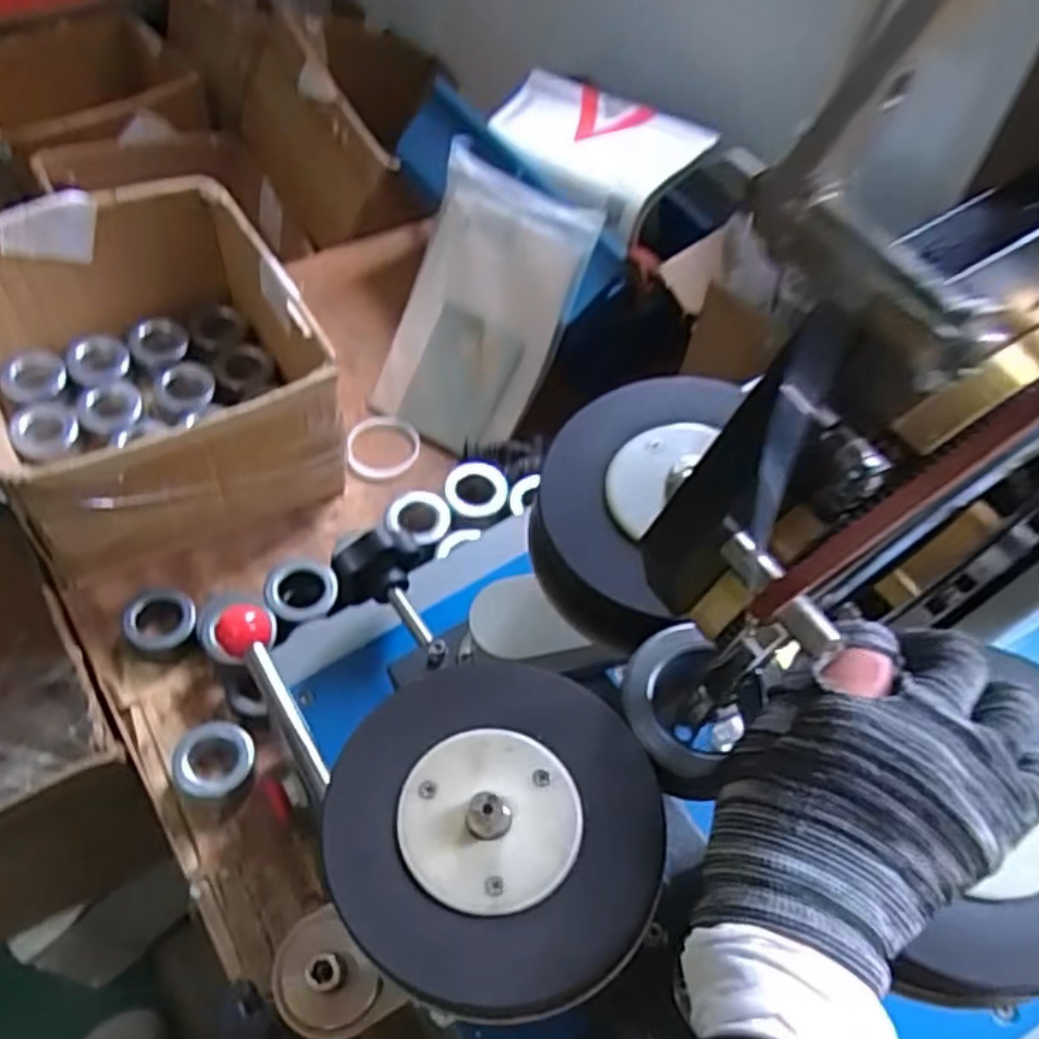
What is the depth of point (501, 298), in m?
0.906
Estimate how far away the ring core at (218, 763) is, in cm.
74.1
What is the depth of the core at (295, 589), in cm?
78.1
